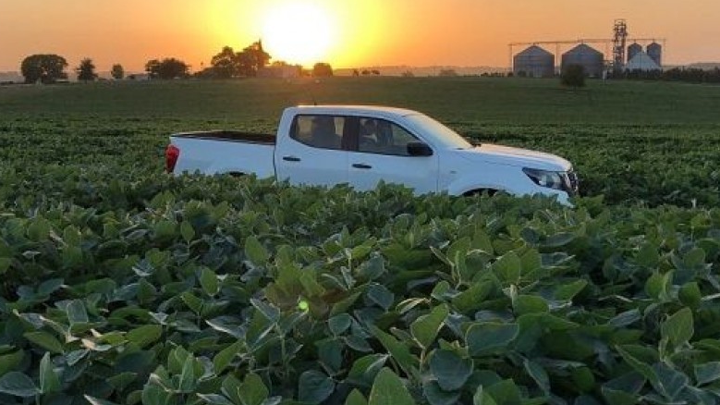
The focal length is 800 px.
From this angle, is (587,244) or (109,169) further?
(109,169)

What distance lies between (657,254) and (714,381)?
1.25m

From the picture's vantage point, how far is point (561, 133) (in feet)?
105

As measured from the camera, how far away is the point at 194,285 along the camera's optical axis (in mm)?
2787

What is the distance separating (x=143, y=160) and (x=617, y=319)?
1809 centimetres

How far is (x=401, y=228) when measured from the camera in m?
3.59

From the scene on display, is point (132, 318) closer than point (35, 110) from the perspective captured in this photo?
Yes

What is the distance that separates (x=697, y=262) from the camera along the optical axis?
2.89 m

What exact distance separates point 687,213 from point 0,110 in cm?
6059

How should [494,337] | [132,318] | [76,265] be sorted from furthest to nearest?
1. [76,265]
2. [132,318]
3. [494,337]

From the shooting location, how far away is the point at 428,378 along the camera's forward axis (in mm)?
1588

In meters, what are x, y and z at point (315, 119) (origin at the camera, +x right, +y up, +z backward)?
(-0.63, 1.17, -11.39)

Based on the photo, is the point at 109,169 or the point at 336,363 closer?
the point at 336,363

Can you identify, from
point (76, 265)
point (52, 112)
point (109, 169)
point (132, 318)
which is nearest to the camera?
point (132, 318)

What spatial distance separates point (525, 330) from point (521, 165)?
856 cm

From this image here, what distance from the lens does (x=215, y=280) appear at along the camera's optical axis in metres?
2.58

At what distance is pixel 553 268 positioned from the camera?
2484 millimetres

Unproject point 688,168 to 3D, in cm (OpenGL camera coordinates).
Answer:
(473, 49, -1167)

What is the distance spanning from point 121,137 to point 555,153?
19452mm

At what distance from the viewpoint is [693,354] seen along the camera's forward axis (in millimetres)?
1896

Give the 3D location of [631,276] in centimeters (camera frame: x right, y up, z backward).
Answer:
(95, -26, -283)

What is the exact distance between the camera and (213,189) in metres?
5.84

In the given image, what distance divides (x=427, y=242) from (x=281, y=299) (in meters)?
0.92
